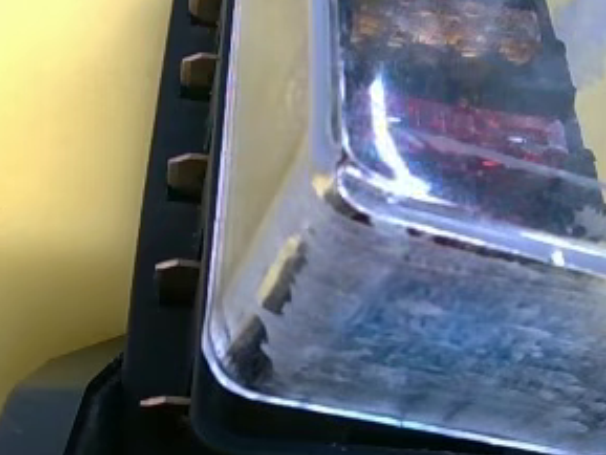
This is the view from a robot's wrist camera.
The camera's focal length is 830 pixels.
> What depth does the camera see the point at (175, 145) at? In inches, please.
About 4in from the camera.
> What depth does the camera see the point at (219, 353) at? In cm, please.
I'd estimate 7cm.
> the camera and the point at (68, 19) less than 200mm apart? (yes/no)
yes
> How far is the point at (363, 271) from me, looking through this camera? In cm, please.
Somewhere near 6cm.
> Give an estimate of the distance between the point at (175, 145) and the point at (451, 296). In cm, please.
5cm or so.
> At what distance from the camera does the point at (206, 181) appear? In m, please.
About 0.09m from the camera.
